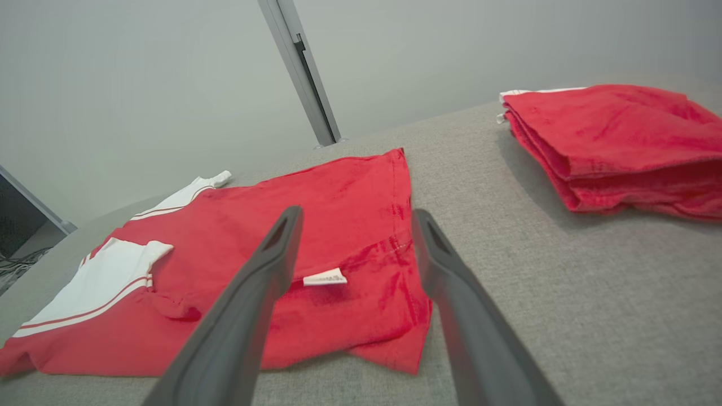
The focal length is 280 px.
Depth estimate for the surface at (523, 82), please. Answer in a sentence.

The surface at (523, 82) appears at a camera distance of 0.630 m.

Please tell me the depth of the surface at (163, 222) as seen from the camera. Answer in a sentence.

The camera is separated from the surface at (163, 222) by 0.365 m.

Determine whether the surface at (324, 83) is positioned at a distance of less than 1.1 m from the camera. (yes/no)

yes

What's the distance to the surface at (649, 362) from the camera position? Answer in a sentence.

The camera sees the surface at (649, 362) at a depth of 0.127 m.

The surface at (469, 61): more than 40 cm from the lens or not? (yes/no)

yes

